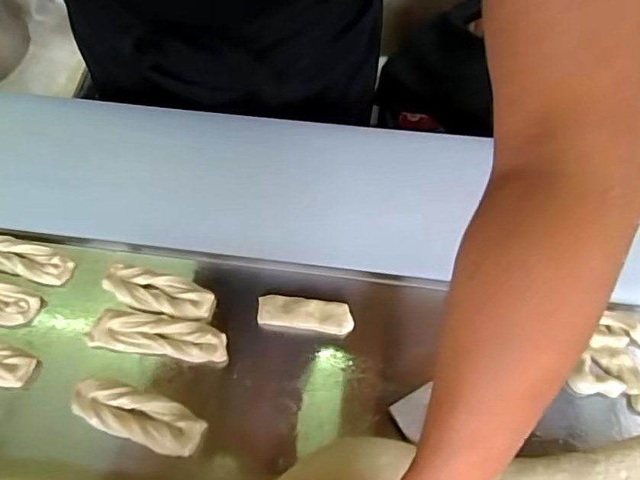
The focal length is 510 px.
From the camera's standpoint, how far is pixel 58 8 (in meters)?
1.18

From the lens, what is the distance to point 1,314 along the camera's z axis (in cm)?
49.7

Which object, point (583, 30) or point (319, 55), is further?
point (319, 55)

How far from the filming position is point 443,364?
288 mm

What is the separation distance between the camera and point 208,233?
0.68 meters

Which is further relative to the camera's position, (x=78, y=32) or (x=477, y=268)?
(x=78, y=32)

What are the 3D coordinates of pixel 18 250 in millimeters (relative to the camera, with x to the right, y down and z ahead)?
(-321, 11, 527)

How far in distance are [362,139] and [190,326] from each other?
0.29 meters

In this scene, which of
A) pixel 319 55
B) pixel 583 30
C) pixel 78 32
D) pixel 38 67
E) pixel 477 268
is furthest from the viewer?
pixel 38 67

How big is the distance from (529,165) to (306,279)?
0.55m

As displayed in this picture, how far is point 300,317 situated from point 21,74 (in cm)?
106.8

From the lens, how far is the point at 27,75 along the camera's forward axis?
3.850 ft

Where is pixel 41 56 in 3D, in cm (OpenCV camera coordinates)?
(-65.0, -42.7, 117.1)

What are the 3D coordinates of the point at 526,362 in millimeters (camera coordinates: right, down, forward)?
(101, 60, 249)

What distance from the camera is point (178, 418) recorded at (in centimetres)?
44.3

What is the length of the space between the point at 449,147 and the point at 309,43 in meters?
0.18

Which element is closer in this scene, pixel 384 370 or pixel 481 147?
pixel 481 147

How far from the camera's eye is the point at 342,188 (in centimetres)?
61.8

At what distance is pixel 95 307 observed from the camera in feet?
1.68

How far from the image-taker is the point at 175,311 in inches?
19.92

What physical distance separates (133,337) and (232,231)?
225 millimetres

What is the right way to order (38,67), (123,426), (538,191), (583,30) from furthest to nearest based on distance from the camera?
1. (38,67)
2. (123,426)
3. (538,191)
4. (583,30)

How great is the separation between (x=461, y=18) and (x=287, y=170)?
0.40 m
